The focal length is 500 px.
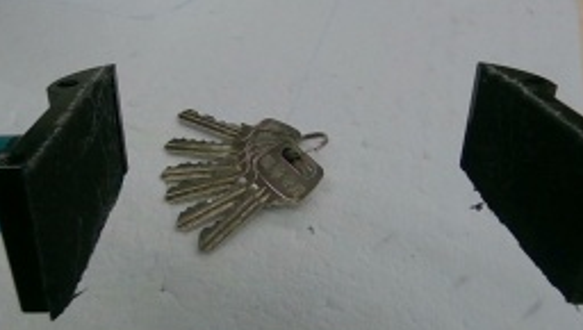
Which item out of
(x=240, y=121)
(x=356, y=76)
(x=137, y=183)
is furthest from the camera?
(x=356, y=76)

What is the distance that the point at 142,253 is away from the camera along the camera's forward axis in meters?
0.166

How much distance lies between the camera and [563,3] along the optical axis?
27.4cm

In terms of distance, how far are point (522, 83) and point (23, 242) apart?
9.1 cm

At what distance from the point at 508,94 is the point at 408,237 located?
0.300 feet

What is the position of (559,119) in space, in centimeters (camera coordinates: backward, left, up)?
(-8.5, -4.4, 0.8)

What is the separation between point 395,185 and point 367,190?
1.1 cm

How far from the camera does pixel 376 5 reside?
10.29 inches

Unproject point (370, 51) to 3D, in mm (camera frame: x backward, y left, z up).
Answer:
(-239, -38, 55)

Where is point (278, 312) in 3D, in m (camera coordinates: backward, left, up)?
(-0.159, 0.004, -0.046)

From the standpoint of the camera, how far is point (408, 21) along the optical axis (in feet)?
0.837

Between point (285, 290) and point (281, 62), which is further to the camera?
point (281, 62)

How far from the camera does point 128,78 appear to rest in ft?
0.705

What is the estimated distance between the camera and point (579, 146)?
81 millimetres

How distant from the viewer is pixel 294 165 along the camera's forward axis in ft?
0.621

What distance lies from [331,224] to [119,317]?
0.251 feet

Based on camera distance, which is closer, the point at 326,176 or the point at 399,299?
the point at 399,299

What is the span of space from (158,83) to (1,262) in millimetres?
95

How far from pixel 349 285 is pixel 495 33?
0.161 meters

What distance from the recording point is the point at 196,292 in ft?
0.526

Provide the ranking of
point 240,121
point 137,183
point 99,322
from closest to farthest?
point 99,322 → point 137,183 → point 240,121

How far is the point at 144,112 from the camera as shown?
8.01 inches

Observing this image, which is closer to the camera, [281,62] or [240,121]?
[240,121]
